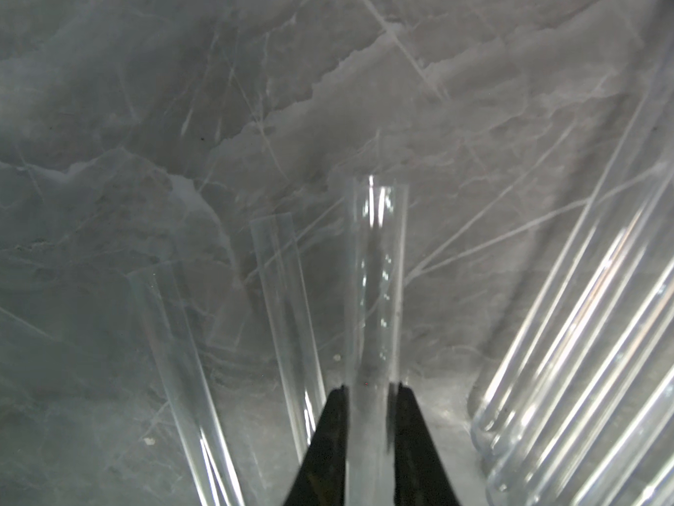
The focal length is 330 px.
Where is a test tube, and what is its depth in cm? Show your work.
Pixel: (377, 200)
Edges: (346, 343), (398, 343)
Size in the image = 398 − 346 = 52 px
Actual size ≈ 2.0 cm
Depth = focal length × actual size / size in the image = 330 × 2.0 / 52 = 12.7 cm
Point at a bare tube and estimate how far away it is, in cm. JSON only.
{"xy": [157, 303], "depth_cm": 14.4}
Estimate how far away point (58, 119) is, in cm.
14.8
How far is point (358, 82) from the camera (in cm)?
11.5
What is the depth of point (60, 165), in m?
0.150
